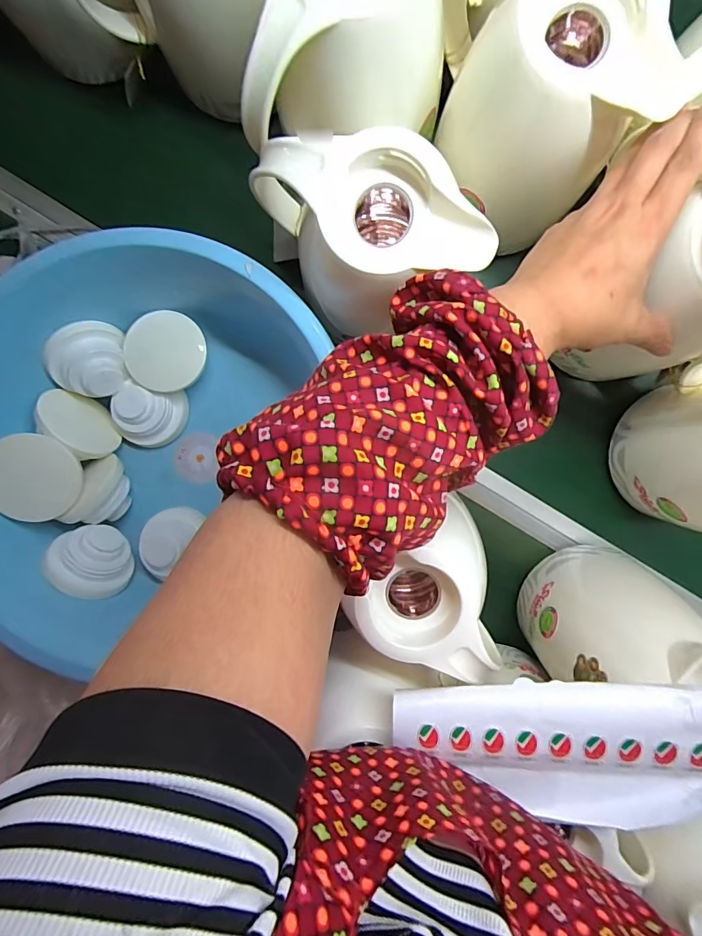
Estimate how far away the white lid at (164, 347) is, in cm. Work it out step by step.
Edge pixels: (122, 352), (207, 352)
Real size ≈ 8.6 cm
Apparent size = 207 - 122 = 85 px
Focal length ≈ 430 px
Depth = focal length × real size / apparent size = 430 × 8.6 / 85 = 43.5 cm
